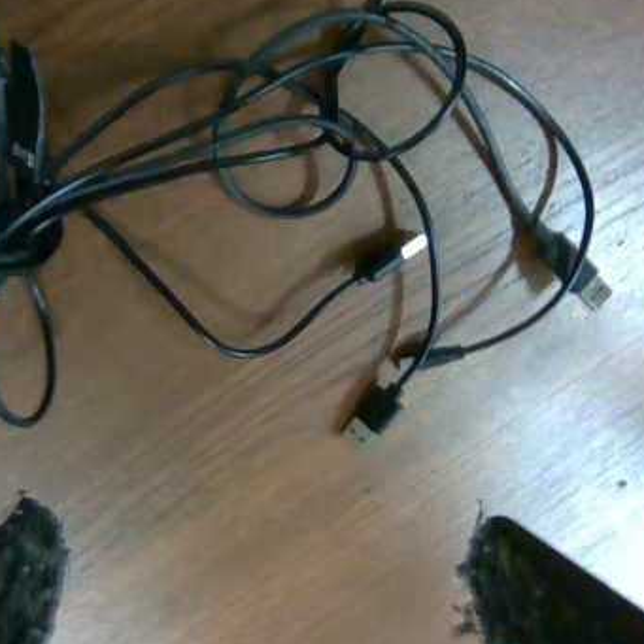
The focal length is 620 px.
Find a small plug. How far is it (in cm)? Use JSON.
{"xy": [378, 410], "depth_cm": 27.5}
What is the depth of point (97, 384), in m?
0.239
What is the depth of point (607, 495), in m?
0.345
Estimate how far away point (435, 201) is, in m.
0.256
